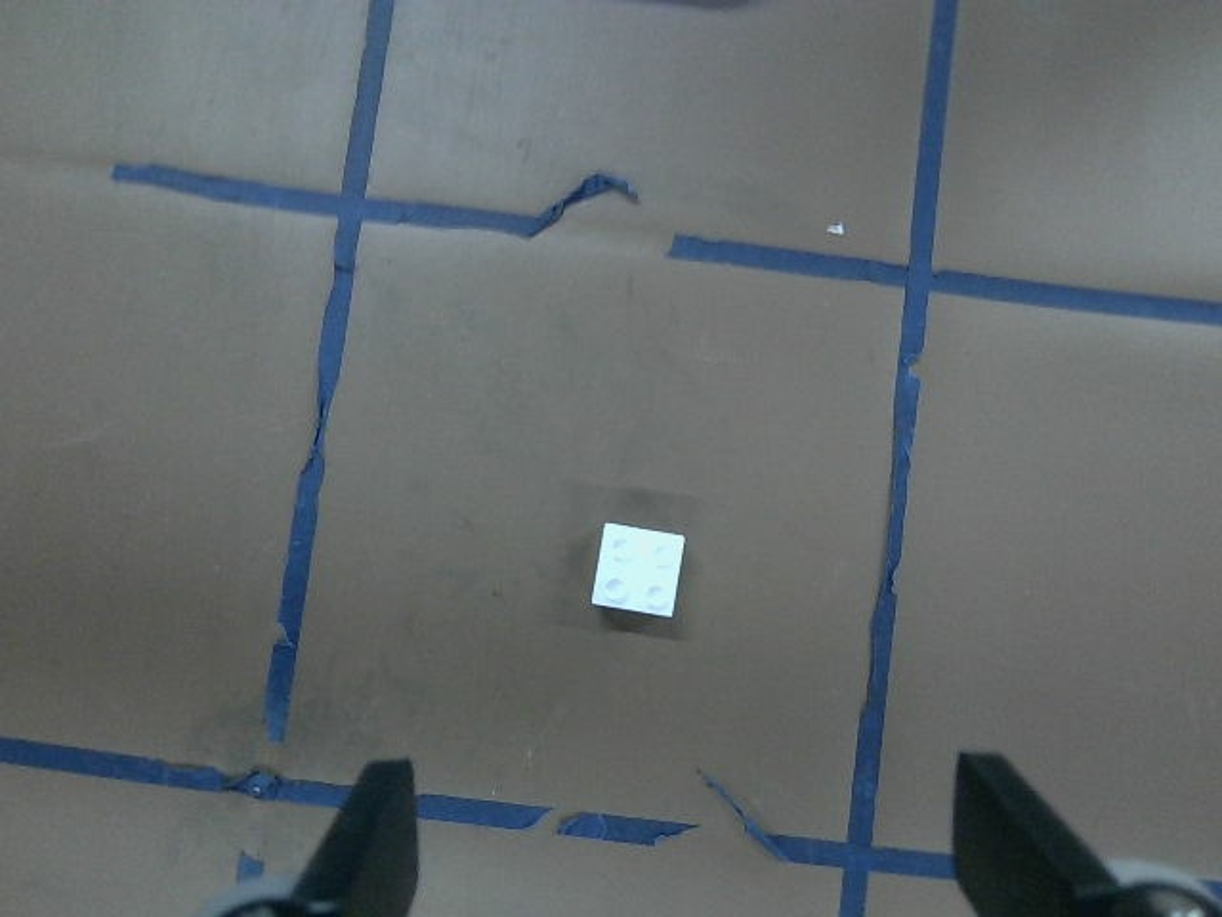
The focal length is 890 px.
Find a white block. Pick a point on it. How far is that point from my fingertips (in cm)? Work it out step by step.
Where the fingertips would meet: pixel (680, 778), depth: about 16.0 cm
White block: pixel (638, 558), depth: about 33.8 cm
Ahead = object depth - fingertip depth = 33.8 - 16.0 = 17.8 cm
Right of the fingertips: about -0.3 cm
Down from the fingertips: about -1.9 cm
Total distance = sqrt(ahead^2 + right^2 + down^2) = sqrt(17.8^2 + (-0.3)^2 + (-1.9)^2) = 17.9 cm
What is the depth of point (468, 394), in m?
0.36
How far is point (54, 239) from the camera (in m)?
0.37
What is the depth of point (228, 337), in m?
0.36
